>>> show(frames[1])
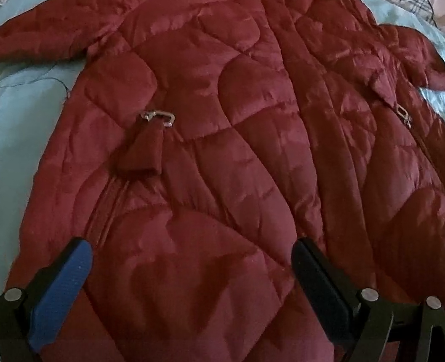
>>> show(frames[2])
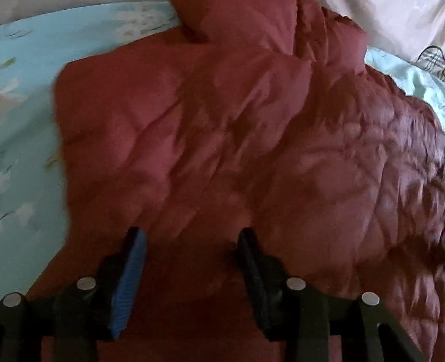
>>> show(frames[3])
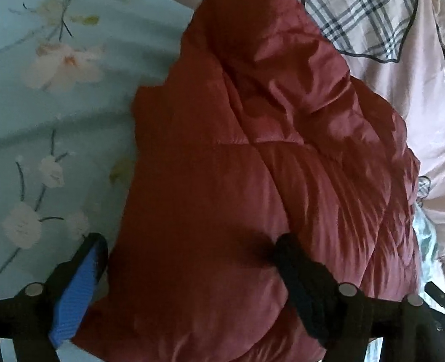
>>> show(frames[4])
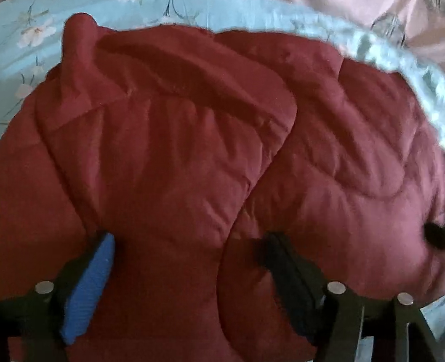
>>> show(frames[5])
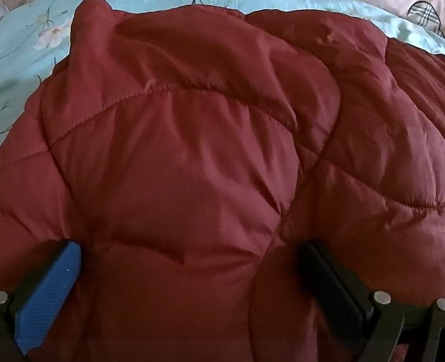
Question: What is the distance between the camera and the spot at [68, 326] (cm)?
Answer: 8.1

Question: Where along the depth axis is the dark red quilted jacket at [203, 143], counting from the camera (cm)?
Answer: 10.5

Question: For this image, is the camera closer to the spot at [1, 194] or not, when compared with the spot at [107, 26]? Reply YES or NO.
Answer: YES

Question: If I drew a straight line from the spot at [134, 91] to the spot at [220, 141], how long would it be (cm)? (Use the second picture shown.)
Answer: 5.8

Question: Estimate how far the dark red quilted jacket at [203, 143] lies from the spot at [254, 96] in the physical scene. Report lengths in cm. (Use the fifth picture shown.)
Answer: 3.5

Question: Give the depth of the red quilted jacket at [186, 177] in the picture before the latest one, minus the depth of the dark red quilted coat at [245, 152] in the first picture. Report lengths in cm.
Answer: -10.4

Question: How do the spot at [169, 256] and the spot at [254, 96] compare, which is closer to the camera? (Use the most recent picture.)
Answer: spot at [169, 256]

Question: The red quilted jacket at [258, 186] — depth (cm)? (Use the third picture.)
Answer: 12.3

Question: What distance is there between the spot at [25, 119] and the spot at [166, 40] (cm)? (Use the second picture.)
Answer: 16.0

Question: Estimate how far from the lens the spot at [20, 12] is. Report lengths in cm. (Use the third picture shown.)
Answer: 14.3

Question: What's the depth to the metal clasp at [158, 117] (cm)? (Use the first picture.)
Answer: 23.1

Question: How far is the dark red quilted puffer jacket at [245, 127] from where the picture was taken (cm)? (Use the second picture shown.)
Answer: 14.8

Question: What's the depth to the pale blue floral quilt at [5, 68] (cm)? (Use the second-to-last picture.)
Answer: 24.2

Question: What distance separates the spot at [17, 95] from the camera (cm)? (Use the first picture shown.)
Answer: 24.7

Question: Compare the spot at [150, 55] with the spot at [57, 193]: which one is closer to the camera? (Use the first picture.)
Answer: spot at [57, 193]

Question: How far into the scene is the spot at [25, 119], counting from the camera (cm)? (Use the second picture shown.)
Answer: 19.1

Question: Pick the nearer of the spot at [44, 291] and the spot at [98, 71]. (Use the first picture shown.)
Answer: spot at [44, 291]

